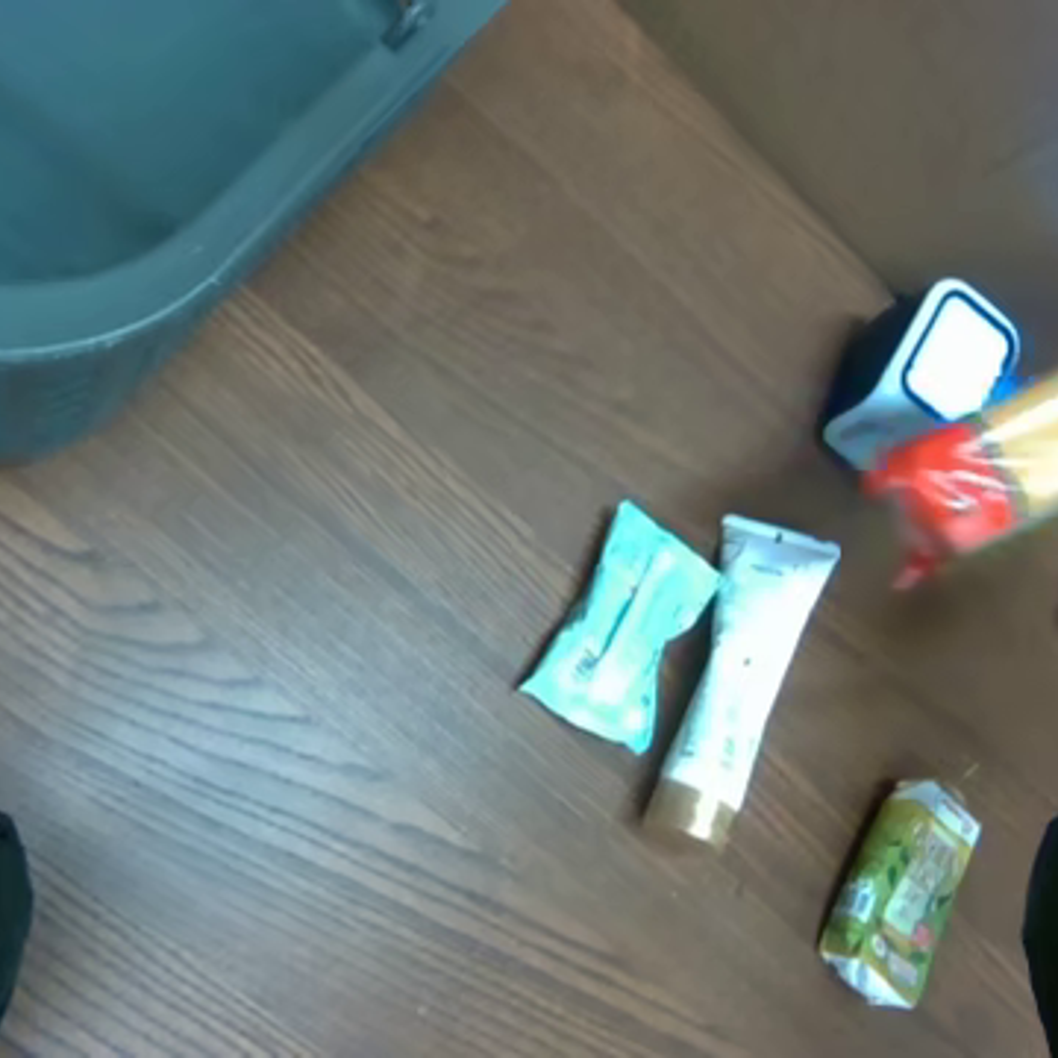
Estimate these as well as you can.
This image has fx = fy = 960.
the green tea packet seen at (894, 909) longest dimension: 13.5cm
